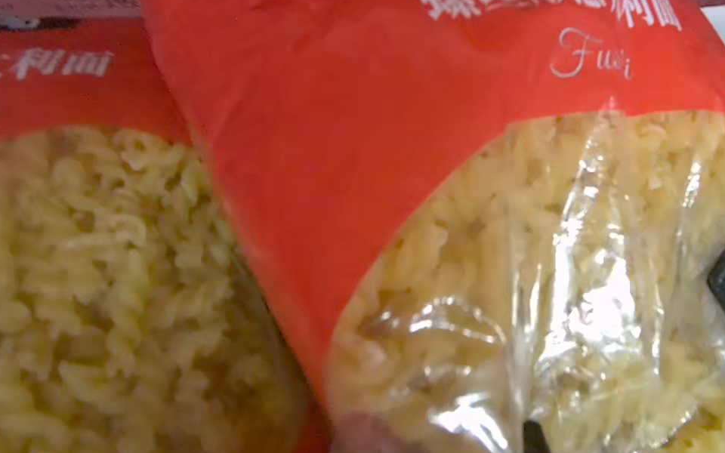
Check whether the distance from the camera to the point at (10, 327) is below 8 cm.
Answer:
no
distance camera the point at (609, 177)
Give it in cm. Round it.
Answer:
10 cm
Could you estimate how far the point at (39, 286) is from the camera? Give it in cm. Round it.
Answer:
13 cm
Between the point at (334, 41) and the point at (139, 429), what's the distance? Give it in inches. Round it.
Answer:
3 in
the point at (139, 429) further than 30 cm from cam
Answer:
no
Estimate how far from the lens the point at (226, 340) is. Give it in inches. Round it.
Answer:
5 in
